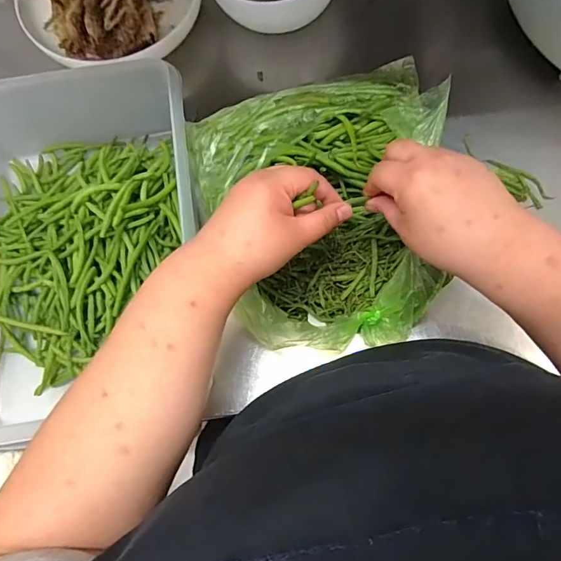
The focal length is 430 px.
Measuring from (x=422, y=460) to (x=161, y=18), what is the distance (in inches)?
24.65

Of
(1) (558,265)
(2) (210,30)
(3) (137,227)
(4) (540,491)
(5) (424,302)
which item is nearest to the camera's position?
(4) (540,491)

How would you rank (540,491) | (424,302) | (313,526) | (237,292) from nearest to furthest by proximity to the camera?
1. (540,491)
2. (313,526)
3. (237,292)
4. (424,302)

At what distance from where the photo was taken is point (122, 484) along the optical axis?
288 millimetres

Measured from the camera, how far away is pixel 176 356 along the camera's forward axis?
306 millimetres

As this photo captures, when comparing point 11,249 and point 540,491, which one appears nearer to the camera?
point 540,491

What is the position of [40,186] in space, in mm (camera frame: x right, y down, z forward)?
(-279, -109, 534)

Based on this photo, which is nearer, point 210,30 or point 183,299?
point 183,299

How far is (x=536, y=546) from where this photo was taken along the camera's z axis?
14.4 centimetres

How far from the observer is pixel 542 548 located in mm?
143

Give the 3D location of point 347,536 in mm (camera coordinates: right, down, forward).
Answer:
(28, 107, 176)

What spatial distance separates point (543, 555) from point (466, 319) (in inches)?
12.96

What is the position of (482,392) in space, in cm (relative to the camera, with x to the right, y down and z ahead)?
(10.7, 6.0, 21.9)

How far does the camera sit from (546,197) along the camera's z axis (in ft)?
1.585

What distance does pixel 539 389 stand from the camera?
0.677 feet

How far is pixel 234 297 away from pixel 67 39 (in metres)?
0.460

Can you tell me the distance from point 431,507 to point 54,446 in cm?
24.2

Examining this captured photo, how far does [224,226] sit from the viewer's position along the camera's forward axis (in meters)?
0.324

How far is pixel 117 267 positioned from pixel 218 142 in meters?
0.166

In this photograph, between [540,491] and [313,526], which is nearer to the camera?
[540,491]

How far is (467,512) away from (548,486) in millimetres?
33

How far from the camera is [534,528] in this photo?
0.490 feet

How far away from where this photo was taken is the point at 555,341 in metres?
0.291
